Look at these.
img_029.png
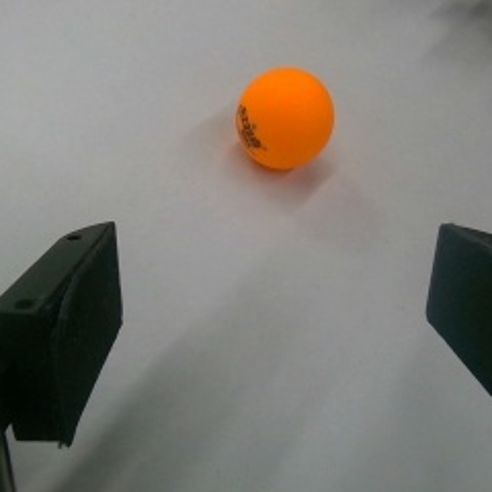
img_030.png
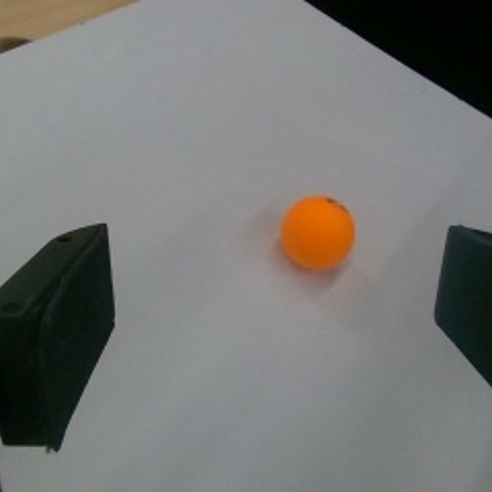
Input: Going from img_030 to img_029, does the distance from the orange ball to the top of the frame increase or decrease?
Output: decrease
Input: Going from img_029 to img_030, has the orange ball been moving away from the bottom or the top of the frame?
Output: the top
